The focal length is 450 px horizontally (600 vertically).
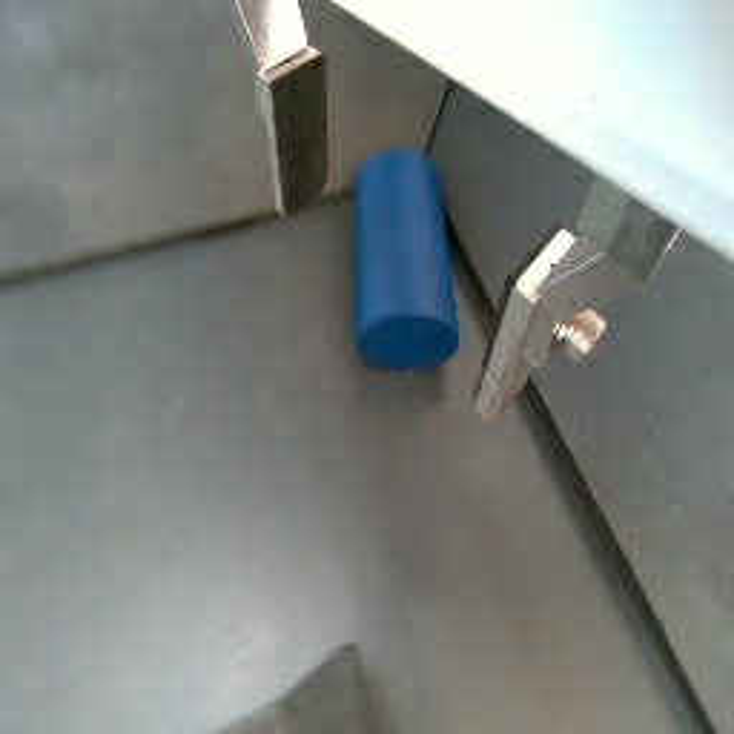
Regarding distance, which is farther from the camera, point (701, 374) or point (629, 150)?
point (701, 374)

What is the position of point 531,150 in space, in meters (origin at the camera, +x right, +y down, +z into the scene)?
(0.098, -0.093, 0.252)

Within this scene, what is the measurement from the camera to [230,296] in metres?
0.262

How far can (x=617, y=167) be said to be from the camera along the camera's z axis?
0.068 meters

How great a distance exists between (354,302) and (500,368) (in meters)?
0.151

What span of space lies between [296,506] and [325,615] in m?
0.039

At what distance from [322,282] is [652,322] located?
0.169 metres

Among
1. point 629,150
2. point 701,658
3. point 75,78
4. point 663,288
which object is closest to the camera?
point 629,150

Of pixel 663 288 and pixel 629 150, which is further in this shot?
pixel 663 288

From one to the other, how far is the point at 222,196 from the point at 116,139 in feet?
0.204

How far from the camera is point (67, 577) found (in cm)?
18.9

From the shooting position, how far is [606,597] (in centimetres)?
19.2

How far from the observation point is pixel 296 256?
27.8 centimetres

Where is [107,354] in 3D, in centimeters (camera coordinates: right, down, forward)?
(-13.6, -0.7, 24.1)

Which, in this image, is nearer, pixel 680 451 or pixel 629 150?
pixel 629 150

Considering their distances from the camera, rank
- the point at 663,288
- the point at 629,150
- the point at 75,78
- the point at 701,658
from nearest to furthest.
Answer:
the point at 629,150 → the point at 701,658 → the point at 663,288 → the point at 75,78

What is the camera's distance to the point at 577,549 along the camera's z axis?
20.1cm

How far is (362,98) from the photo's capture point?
28.7 cm

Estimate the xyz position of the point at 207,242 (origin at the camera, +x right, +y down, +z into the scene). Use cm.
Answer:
(-9.4, -6.0, 28.1)

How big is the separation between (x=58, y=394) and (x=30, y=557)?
6.5cm

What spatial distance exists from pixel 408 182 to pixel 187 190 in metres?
0.133

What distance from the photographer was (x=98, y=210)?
261mm

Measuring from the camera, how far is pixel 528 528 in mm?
205
